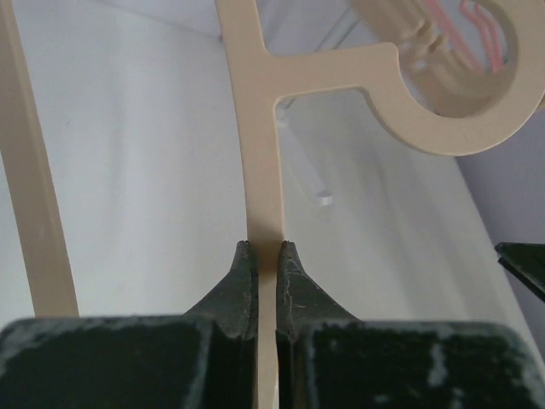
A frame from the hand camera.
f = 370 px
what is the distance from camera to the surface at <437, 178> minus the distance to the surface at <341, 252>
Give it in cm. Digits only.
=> 25.1
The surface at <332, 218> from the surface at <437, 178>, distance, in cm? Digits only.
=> 37.2
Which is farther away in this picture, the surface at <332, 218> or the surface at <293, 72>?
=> surface at <332, 218>
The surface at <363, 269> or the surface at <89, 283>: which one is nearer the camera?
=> surface at <89, 283>
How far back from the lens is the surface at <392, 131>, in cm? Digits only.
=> 14.0
